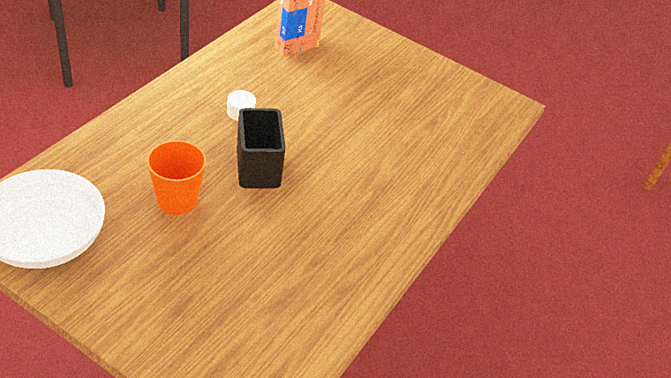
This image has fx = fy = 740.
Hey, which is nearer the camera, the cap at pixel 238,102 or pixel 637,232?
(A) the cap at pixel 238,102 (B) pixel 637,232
A
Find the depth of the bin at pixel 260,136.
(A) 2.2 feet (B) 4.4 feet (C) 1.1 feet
B
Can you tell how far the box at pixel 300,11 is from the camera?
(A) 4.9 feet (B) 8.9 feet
A
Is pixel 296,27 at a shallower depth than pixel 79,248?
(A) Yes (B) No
B
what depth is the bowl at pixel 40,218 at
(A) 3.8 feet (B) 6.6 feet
A
